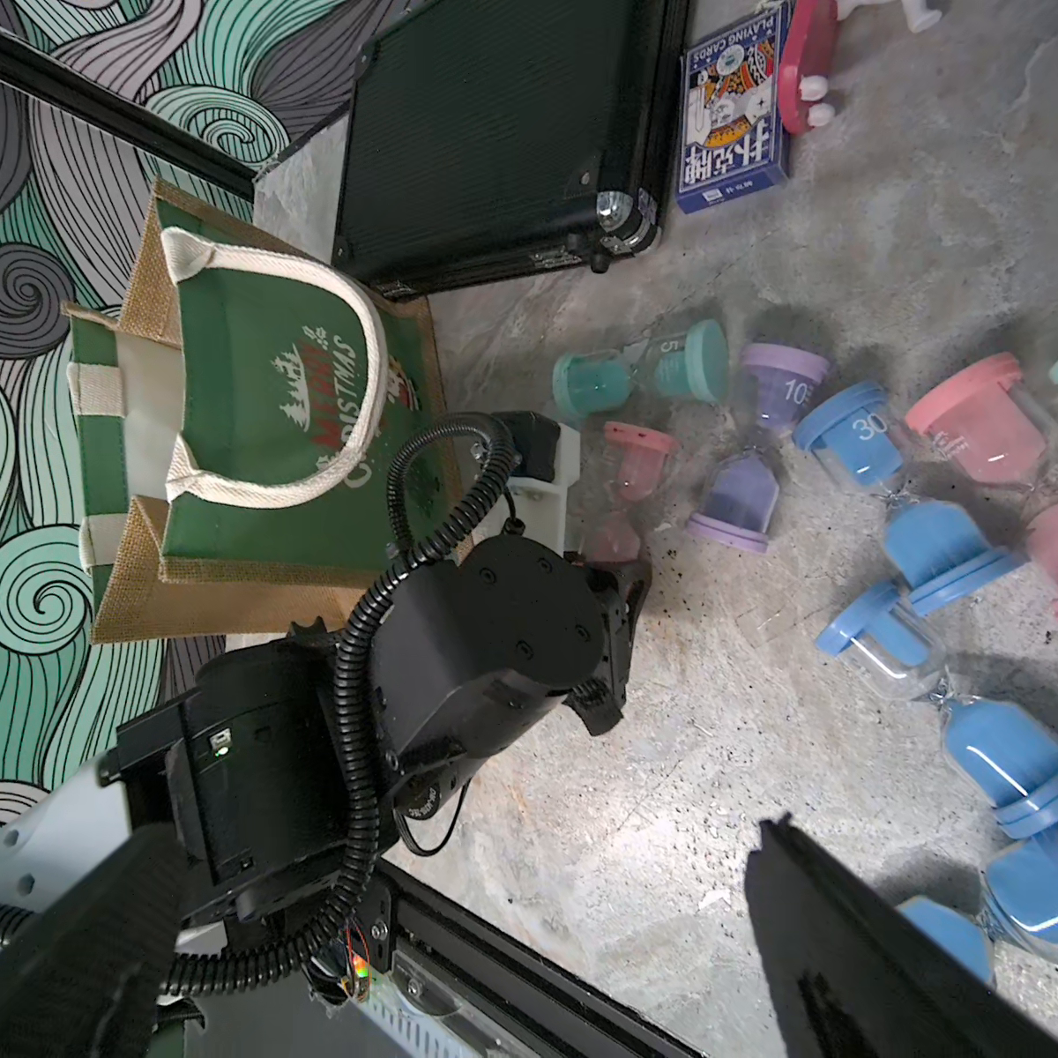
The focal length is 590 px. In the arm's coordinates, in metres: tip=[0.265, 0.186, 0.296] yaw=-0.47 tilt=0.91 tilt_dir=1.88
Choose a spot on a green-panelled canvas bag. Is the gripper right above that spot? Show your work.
Green-panelled canvas bag: pixel (265, 441)
Where the gripper would land: (833, 691)
Gap right in the picture ~ -0.260 m
Gap up in the picture ~ 0.135 m
Picture right, in the arm's axes = (cos(yaw), sin(yaw)) = (cos(-0.47), sin(-0.47)) = (0.892, -0.453)
Picture up, in the arm's axes = (-sin(yaw), cos(yaw)) = (0.453, 0.892)
Move = gap right * picture right + gap up * picture up = -0.260 * (0.892, -0.453) + 0.135 * (0.453, 0.892) = (-0.171, 0.238) m
Goal = tip + move = (0.265, 0.186) + (-0.171, 0.238) = (0.094, 0.424) m
Distance to move = sqrt((-0.171)**2 + 0.238**2) = 0.293 m
Lined up (within 0.02 m)? 0.293 >= 0.02, so no
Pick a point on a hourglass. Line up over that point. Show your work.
Hourglass: pixel (630, 458)
Where the gripper would land: (833, 691)
Gap right in the picture ~ -0.104 m
Gap up in the picture ~ 0.134 m
Picture right, in the arm's axes = (cos(yaw), sin(yaw)) = (cos(-0.47), sin(-0.47)) = (0.892, -0.453)
Picture up, in the arm's axes = (-sin(yaw), cos(yaw)) = (0.453, 0.892)
Move = gap right * picture right + gap up * picture up = -0.104 * (0.892, -0.453) + 0.134 * (0.453, 0.892) = (-0.032, 0.167) m
Goal = tip + move = (0.265, 0.186) + (-0.032, 0.167) = (0.233, 0.353) m
Distance to move = sqrt((-0.032)**2 + 0.167**2) = 0.170 m
Lined up to begin with (within 0.02 m)? 0.170 >= 0.02, so no
